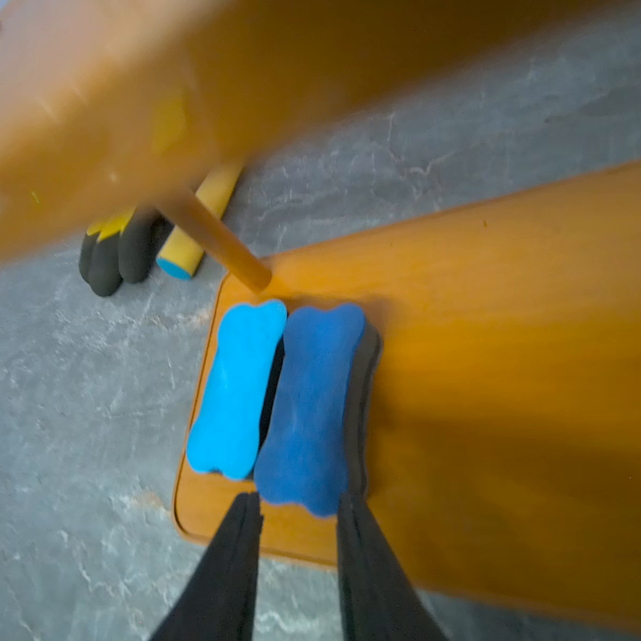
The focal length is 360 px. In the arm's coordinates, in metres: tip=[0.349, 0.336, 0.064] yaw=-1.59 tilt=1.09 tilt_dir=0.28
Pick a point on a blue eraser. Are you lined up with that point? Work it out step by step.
Blue eraser: at (222, 448)
Spot straight below the gripper: (322, 520)
Gap right in the image ≈ -0.042 m
Gap up in the image ≈ 0.023 m
Image right, in the arm's axes = (cos(yaw), sin(yaw)) = (cos(-1.59), sin(-1.59)) = (-0.019, -1.000)
Image up, in the arm's axes = (-sin(yaw), cos(yaw)) = (1.000, -0.019)
Move = gap right · image right + gap up · image up = -0.042 · (-0.019, -1.000) + 0.023 · (1.000, -0.019) = (0.024, 0.042) m
Target = tip + move = (0.349, 0.336) + (0.024, 0.042) = (0.373, 0.378) m
Distance to move = √(0.024² + 0.042²) = 0.048 m
Lined up (within 0.02 m)? 0.048 ≥ 0.02, so no
